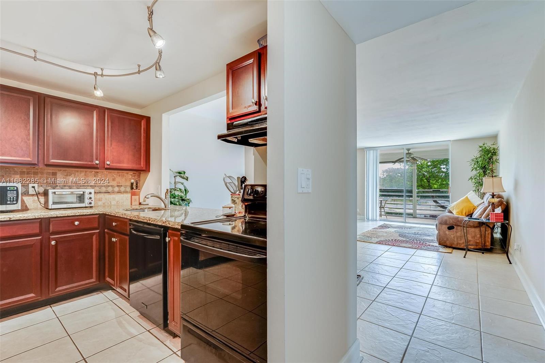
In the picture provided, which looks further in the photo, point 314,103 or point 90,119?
point 90,119

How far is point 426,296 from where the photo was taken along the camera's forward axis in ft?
8.68

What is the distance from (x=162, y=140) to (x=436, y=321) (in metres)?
3.65

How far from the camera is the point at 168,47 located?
215cm

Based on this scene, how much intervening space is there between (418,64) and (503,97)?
196cm

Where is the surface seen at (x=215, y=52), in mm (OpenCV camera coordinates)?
(-513, -1156, 2229)

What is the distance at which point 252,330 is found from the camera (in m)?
1.28

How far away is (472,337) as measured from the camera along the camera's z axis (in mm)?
1943

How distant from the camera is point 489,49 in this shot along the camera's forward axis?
7.66 feet

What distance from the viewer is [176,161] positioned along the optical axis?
4.81 metres

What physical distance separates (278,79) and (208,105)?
3966 millimetres

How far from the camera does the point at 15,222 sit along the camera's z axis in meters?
2.30

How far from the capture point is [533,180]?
259 centimetres

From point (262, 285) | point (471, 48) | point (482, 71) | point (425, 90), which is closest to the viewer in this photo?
point (262, 285)

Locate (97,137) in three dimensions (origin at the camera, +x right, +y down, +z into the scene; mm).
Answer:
(-2182, -555, 3109)

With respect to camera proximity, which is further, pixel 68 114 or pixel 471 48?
pixel 68 114

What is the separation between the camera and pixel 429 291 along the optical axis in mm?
2770

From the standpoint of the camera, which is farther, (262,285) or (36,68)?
(36,68)

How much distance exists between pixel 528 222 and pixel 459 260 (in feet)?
4.37

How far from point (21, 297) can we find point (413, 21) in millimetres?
3898

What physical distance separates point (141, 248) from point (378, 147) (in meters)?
7.50

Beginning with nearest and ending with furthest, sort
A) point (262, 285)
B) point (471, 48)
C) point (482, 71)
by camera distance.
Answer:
point (262, 285) < point (471, 48) < point (482, 71)

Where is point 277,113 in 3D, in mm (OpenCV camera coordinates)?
(22, -307, 1127)
